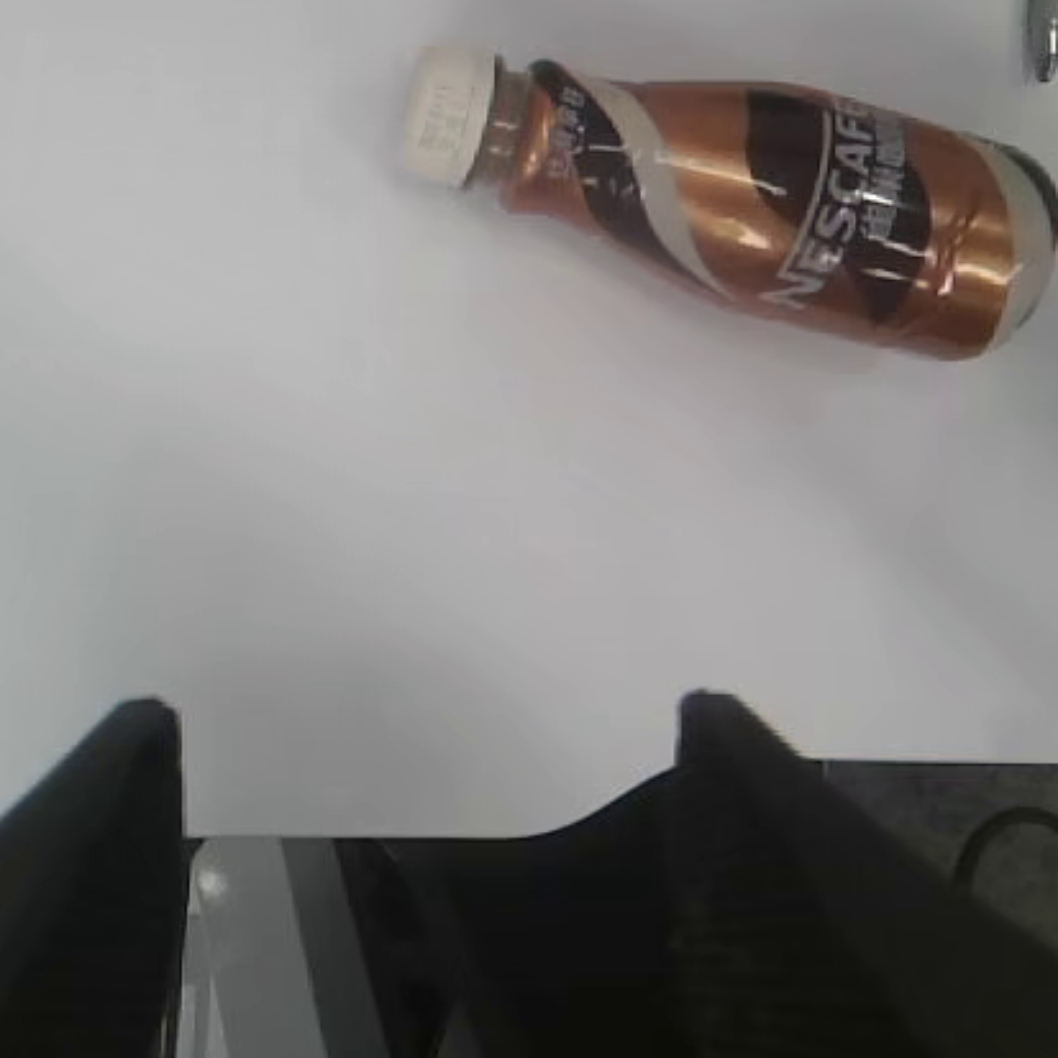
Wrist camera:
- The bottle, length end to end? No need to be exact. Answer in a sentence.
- My estimate is 16 cm.
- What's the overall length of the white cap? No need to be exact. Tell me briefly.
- Around 3 cm long.
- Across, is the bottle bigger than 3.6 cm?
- Yes
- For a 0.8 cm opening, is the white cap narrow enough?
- No
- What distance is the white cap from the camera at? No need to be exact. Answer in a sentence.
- It's roughly 30 cm from the lens.
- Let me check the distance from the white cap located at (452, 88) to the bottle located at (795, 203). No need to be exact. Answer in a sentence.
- I get 9 cm.
